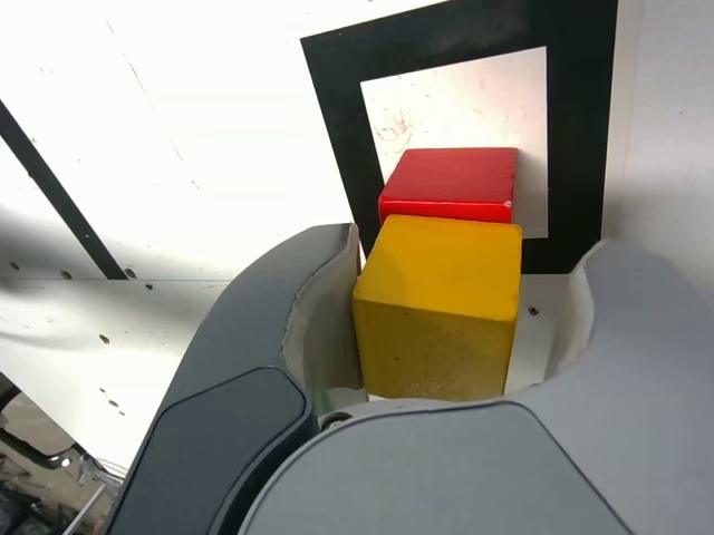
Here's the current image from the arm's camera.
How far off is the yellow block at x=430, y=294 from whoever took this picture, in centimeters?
around 10.7 cm

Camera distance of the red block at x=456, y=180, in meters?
around 0.140 m

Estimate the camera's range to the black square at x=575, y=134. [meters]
around 0.144 m

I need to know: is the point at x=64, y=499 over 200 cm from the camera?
yes

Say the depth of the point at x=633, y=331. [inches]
around 2.8 in

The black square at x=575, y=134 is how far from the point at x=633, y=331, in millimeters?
around 96 mm

